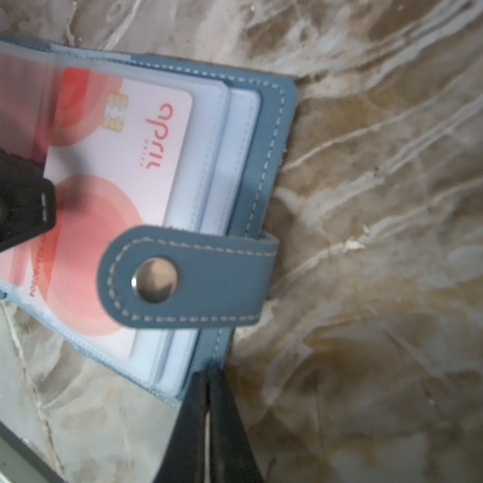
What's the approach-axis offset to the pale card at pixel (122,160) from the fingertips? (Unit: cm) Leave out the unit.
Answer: 3.2
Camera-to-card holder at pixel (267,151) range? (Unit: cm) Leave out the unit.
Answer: 8.2
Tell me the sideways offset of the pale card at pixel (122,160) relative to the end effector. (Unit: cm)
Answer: 2.6 to the left
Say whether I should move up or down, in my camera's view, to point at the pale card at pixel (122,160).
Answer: up
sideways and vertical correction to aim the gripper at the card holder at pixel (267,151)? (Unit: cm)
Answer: 1.8 to the right, then 6.7 up
